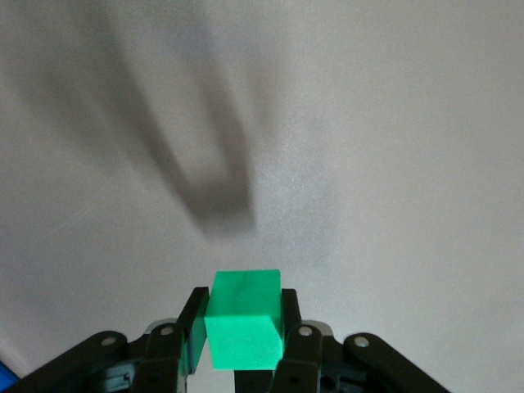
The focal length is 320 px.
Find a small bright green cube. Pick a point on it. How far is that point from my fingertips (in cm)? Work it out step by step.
Where the fingertips would meet: at (244, 319), depth ≈ 16.4 cm
Small bright green cube: at (242, 319), depth ≈ 13.2 cm
Forward = object depth − fingertip depth = 13.2 − 16.4 = -3.2 cm
Right of the fingertips ≈ 0.1 cm
Down from the fingertips ≈ -1.2 cm
Straight-line distance = √(forward² + right² + down²) = √((-3.2)² + 0.1² + (-1.2)²) = 3.4 cm
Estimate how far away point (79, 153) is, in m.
0.179
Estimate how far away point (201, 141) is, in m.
0.182
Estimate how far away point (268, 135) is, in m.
0.184
